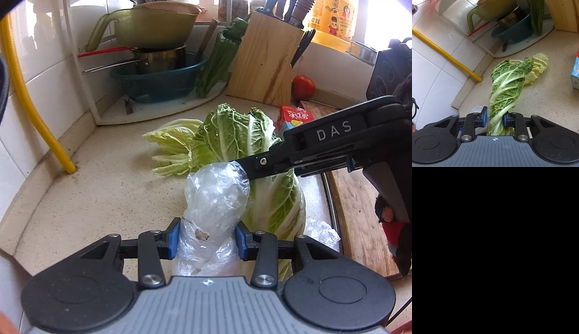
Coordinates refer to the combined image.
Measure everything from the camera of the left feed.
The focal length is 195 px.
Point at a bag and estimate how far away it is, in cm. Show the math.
Position in the image: (216, 195)
Opposite edges: (183, 215), (237, 222)
Apparent size = √((237 - 183)² + (222 - 215)²) = 54 px
Real size ≈ 3.8 cm
Depth = focal length · real size / apparent size = 195 · 3.8 / 54 = 13.7 cm
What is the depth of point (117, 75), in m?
0.315
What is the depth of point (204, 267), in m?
0.118
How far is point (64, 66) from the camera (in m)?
0.225
